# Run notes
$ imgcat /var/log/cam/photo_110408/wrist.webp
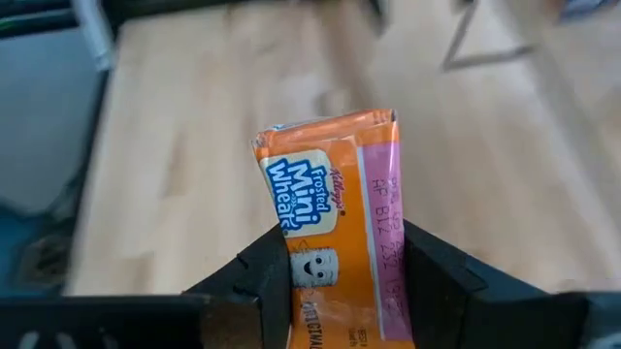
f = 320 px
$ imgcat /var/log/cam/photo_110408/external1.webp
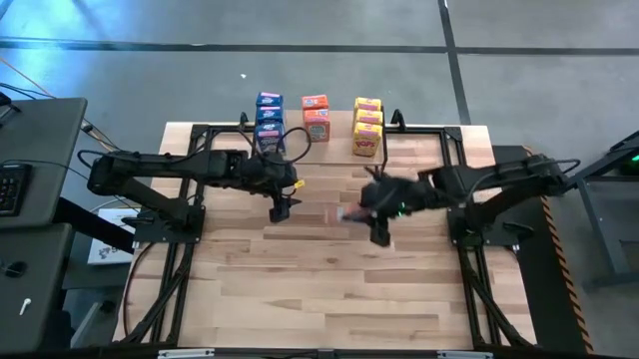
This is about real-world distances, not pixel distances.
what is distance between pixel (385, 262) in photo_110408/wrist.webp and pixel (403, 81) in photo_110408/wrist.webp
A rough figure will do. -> Approx. 0.41 meters
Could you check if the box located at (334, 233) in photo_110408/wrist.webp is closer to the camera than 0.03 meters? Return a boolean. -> False
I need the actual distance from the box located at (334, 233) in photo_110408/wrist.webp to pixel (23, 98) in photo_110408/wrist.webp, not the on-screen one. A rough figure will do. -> Approx. 0.65 meters
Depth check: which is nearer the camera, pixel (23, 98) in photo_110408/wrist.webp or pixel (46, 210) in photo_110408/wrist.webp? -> Pixel (46, 210) in photo_110408/wrist.webp
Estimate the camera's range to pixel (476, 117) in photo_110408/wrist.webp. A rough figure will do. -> Approx. 0.42 meters
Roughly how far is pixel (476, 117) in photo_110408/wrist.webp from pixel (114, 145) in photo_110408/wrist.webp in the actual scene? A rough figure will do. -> Approx. 0.51 meters
